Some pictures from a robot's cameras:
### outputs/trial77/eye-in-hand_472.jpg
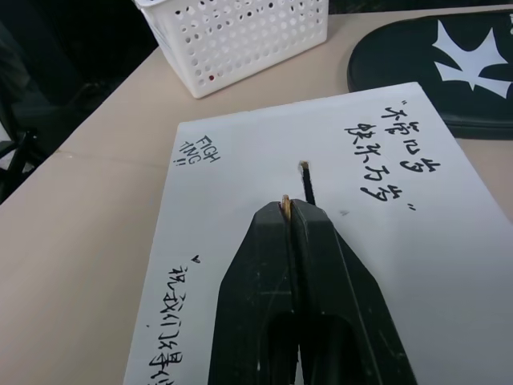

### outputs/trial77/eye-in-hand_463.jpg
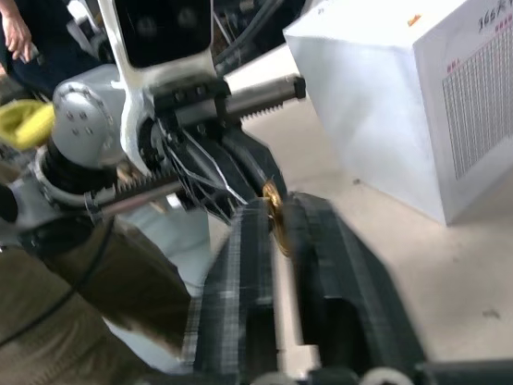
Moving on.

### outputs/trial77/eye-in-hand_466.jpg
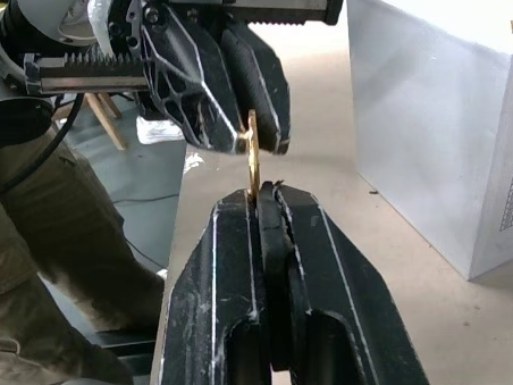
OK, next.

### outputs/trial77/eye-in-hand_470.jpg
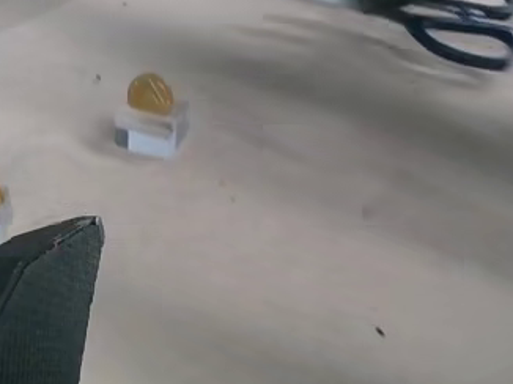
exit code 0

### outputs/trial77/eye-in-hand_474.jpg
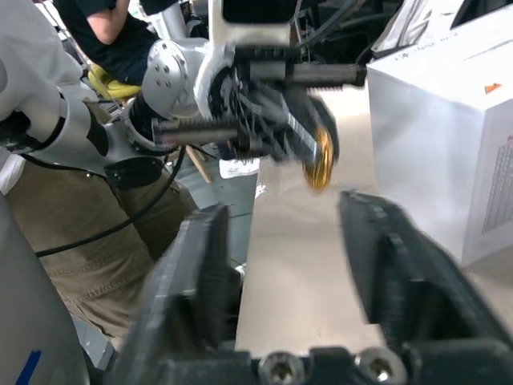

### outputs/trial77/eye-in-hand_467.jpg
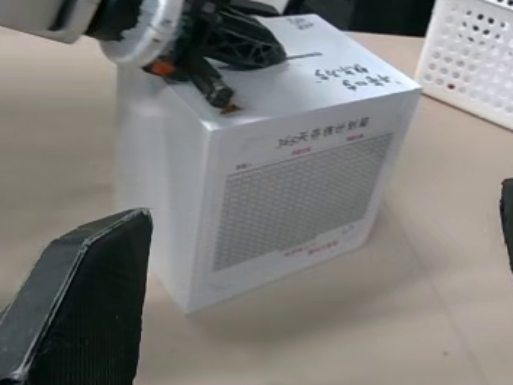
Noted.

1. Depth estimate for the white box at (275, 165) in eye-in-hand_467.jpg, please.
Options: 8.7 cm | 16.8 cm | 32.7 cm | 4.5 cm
32.7 cm
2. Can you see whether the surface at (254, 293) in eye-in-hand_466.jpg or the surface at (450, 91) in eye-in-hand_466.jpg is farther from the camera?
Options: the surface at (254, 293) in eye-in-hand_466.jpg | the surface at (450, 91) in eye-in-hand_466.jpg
the surface at (450, 91) in eye-in-hand_466.jpg
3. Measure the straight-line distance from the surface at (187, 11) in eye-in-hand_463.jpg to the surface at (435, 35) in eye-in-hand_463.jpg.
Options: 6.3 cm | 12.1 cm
12.1 cm
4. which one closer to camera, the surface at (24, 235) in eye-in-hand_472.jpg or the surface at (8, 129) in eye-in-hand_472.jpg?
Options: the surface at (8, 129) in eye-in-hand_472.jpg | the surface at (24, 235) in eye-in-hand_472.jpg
the surface at (24, 235) in eye-in-hand_472.jpg
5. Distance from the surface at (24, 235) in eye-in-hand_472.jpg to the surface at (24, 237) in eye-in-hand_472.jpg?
0.3 cm
